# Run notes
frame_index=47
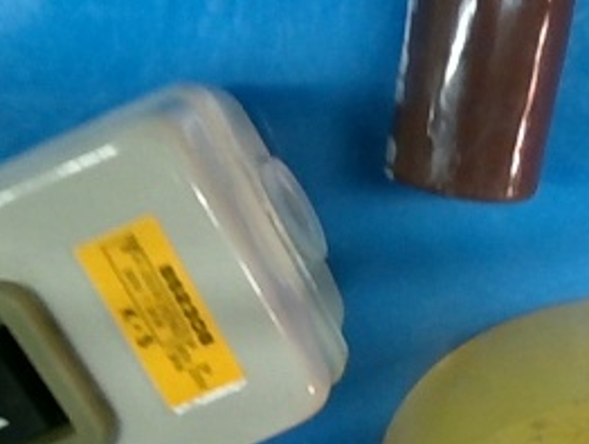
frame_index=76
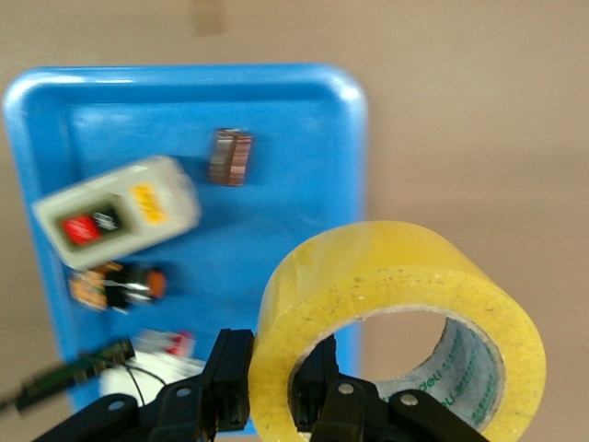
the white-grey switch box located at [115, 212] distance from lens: 256 mm
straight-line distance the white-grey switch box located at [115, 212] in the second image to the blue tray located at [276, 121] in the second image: 141 mm
